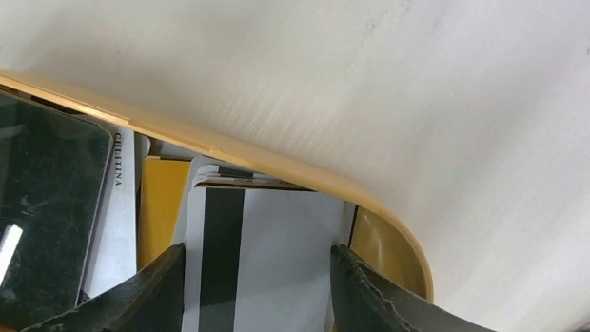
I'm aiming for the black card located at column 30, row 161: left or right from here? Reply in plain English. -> Relative to my fingers, the black card located at column 30, row 161 is on my left.
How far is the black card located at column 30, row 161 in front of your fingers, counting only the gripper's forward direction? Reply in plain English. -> Along where the gripper points, the separation between its tips and the black card located at column 30, row 161 is 0.017 m.
